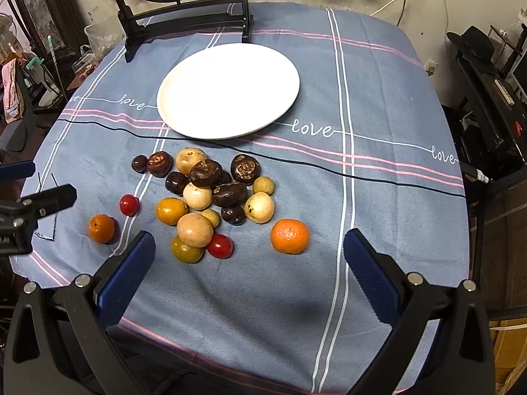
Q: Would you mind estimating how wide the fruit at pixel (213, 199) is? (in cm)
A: 2.9 cm
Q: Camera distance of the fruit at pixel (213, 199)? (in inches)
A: 10.8 in
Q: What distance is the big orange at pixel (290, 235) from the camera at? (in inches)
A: 9.5 in
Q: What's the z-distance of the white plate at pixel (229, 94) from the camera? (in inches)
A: 15.8 in
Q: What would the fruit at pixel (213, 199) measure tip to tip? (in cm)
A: 4.4 cm
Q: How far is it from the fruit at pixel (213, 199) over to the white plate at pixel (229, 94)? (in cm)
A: 21.5 cm
